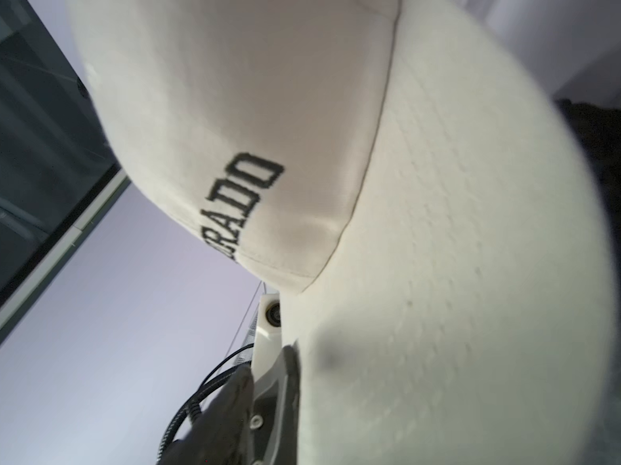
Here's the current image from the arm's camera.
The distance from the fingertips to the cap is 78 millimeters.
